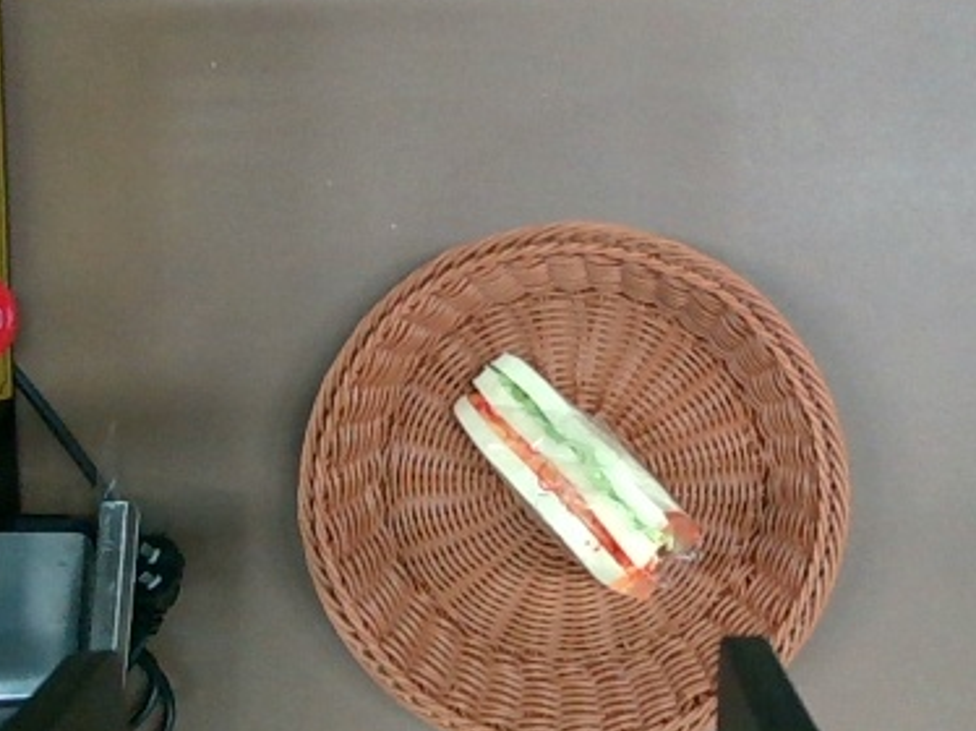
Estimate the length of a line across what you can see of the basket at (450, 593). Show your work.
Physical span ≈ 29.1 cm
Edge pixels: (301, 493), (846, 493)
Span in pixels = 846 - 301 = 545 px
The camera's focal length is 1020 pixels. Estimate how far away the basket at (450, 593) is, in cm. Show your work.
Depth = focal length * physical span / span in pixels = 1020 * 29.1 / 545 = 54.5 cm
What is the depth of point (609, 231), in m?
0.531
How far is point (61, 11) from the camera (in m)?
0.581
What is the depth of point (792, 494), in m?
0.564
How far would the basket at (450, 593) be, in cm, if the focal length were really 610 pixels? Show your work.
Depth = focal length * physical span / span in pixels = 610 * 29.1 / 545 = 32.6 cm
